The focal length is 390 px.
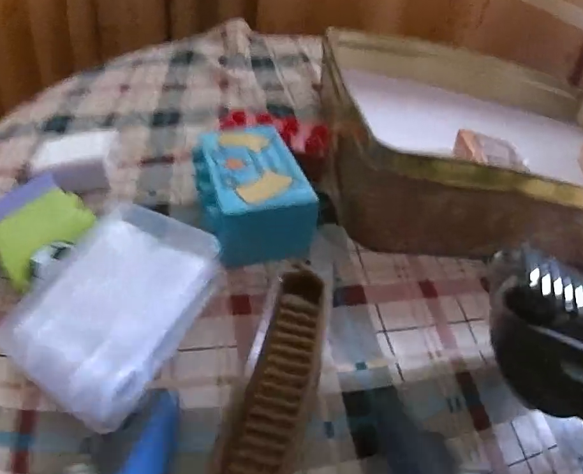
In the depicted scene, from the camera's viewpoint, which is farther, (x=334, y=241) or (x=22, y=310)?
(x=334, y=241)

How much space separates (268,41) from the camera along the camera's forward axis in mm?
373

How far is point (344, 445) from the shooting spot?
0.370ft

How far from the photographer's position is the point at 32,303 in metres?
0.12

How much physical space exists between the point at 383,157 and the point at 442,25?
1.690ft

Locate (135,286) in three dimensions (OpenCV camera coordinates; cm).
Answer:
(-5.6, 1.6, 13.1)

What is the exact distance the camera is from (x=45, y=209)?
0.14m

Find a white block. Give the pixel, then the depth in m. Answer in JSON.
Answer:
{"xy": [74, 157], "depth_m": 0.184}

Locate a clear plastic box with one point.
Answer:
(112, 313)

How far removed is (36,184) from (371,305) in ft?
0.56

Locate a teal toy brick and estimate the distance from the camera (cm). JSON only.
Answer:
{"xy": [260, 192], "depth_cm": 15.3}

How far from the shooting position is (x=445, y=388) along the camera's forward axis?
0.13 meters

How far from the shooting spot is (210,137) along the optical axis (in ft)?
0.59

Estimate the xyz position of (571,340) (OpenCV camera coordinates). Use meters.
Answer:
(0.078, 0.025, 0.085)

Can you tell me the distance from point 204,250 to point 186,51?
0.27 m

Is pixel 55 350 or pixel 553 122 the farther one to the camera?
pixel 553 122

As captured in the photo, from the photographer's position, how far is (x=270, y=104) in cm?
27.6

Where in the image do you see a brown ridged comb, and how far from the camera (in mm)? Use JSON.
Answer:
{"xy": [272, 403], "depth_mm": 109}

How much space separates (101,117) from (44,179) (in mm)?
97

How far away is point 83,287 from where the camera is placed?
0.414 ft

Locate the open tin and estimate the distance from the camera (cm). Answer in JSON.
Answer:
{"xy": [477, 217], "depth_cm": 16.5}

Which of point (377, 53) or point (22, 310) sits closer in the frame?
point (22, 310)
